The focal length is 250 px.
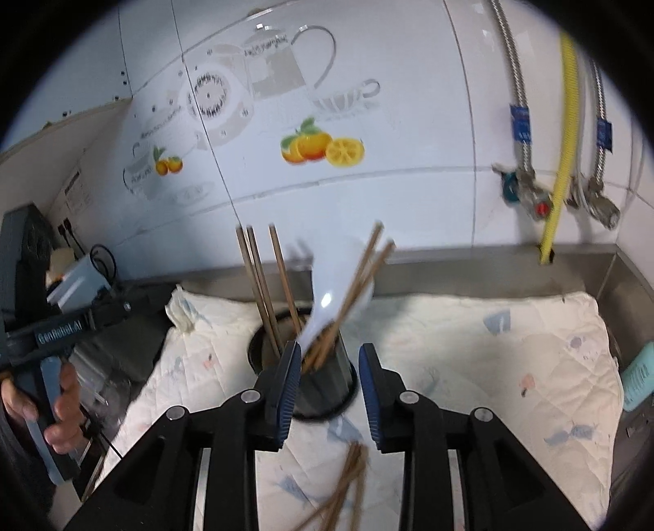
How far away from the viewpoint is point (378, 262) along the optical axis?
0.217 meters

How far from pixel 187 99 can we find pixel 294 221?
247 mm

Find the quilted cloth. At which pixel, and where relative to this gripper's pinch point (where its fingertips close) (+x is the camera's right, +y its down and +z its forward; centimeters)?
(491, 368), offset (21.5, 7.8, 13.8)

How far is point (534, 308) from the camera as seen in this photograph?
279 millimetres

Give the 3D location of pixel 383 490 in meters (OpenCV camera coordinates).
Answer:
(0.059, 0.224, 0.196)

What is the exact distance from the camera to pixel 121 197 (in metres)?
0.357

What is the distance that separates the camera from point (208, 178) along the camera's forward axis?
0.315 m

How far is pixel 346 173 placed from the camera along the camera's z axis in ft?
0.927

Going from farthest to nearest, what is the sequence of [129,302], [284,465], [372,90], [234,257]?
1. [234,257]
2. [284,465]
3. [372,90]
4. [129,302]

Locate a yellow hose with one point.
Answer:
(565, 155)

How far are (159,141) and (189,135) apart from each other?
0.220 ft

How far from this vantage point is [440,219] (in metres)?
0.295

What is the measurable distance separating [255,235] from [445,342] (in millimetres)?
321

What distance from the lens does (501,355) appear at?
0.274 metres

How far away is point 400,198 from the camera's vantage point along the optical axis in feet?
0.952

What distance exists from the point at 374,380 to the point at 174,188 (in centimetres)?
40.8

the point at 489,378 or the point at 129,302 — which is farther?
the point at 489,378

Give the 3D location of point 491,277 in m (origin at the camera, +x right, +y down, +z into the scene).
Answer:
(0.231, -0.006, 0.300)

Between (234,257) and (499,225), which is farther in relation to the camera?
(234,257)
